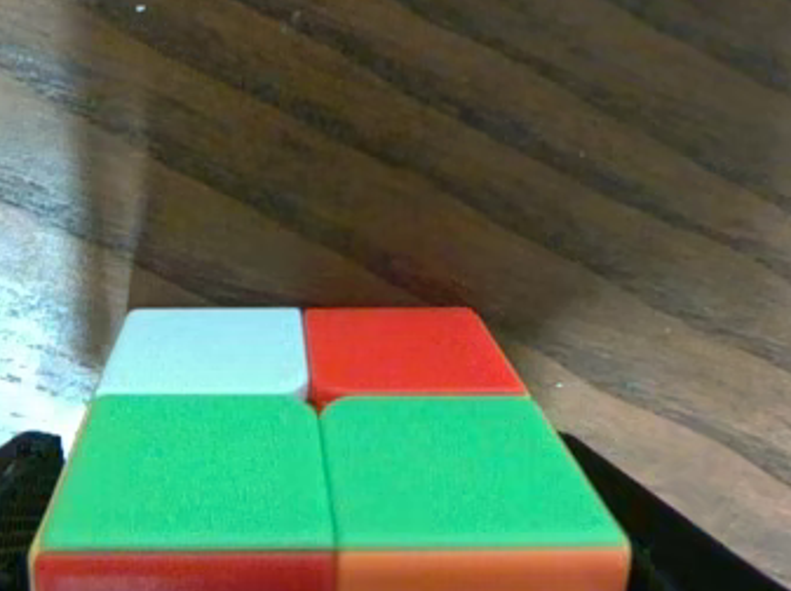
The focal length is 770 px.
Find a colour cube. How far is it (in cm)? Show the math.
Location: (322, 477)
Edge pixels: (66, 467), (576, 467)
Size in the image = 576 - 66 = 510 px
Physical size ≈ 4.9 cm
Depth = focal length · physical size / size in the image = 770 · 4.9 / 510 = 7.4 cm
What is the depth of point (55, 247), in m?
0.105
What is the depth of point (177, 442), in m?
0.075
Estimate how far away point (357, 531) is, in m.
0.064
